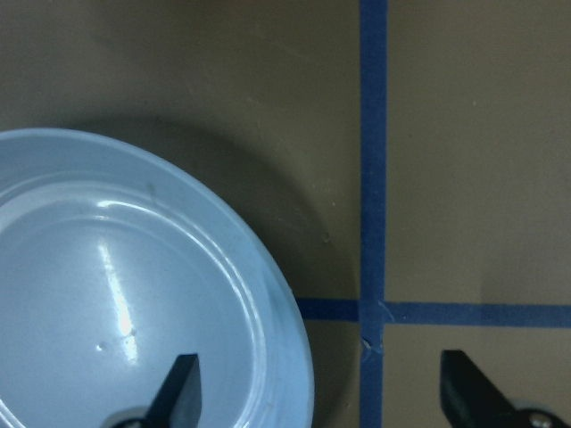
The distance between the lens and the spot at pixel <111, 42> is 16.7 centimetres.
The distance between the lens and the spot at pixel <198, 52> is 16.3 centimetres.
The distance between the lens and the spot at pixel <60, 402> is 19.8 centimetres.
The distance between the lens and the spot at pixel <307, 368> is 16.2 centimetres.
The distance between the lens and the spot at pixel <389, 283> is 17.2 centimetres.
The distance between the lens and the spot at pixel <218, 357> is 18.2 centimetres.
